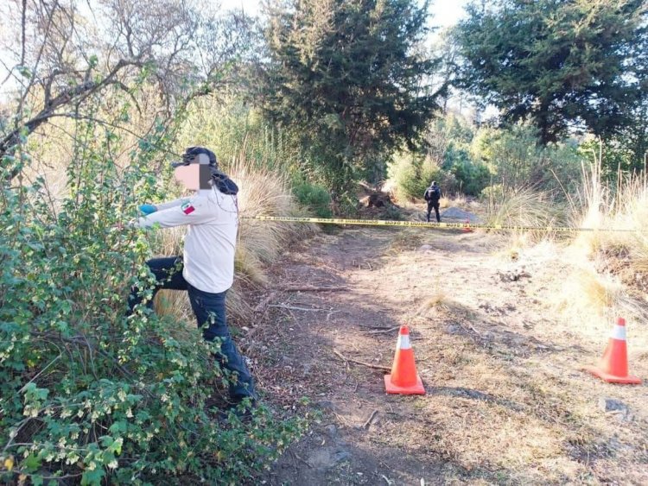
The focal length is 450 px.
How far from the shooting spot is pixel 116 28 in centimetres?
830

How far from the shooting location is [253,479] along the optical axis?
2389mm

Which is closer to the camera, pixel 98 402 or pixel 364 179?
pixel 98 402

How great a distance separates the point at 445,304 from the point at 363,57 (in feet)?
29.4

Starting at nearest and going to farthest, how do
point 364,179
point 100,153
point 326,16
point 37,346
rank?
1. point 37,346
2. point 100,153
3. point 326,16
4. point 364,179

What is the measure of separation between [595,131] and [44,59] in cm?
1509

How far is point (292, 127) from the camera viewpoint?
12492 millimetres

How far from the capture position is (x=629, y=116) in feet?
43.9

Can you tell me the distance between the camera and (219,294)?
2.94 meters

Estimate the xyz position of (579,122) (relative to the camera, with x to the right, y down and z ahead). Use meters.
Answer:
(8.44, -4.00, 14.70)

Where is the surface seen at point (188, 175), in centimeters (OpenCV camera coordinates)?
(-87, -43, 286)

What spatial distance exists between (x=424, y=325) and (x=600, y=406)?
175 centimetres

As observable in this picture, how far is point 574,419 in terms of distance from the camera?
3.07 m

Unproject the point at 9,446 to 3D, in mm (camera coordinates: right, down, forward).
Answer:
(-1043, 677, 1478)

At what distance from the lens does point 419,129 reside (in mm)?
13227

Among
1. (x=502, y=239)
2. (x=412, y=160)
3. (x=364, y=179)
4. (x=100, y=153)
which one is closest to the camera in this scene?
(x=100, y=153)

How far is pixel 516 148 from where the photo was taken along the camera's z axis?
1211 centimetres

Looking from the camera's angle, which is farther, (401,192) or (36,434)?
(401,192)

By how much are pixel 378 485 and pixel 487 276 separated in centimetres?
462

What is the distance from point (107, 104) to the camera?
2951mm

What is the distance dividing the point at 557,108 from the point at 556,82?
1.31 meters

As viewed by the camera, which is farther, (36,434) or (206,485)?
(206,485)

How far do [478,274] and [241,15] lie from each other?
1307cm
